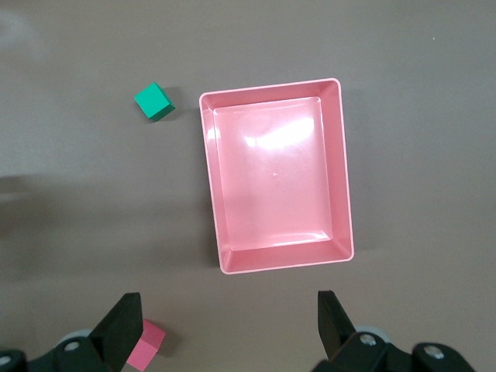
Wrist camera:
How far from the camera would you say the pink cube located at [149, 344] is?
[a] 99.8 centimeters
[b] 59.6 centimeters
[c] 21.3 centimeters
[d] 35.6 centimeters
[b] 59.6 centimeters
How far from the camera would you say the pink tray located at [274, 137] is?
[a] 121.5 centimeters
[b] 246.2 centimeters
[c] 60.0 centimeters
[c] 60.0 centimeters
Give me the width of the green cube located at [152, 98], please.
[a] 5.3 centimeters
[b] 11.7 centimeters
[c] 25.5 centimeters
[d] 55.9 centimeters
[a] 5.3 centimeters
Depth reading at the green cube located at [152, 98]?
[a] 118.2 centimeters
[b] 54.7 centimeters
[b] 54.7 centimeters
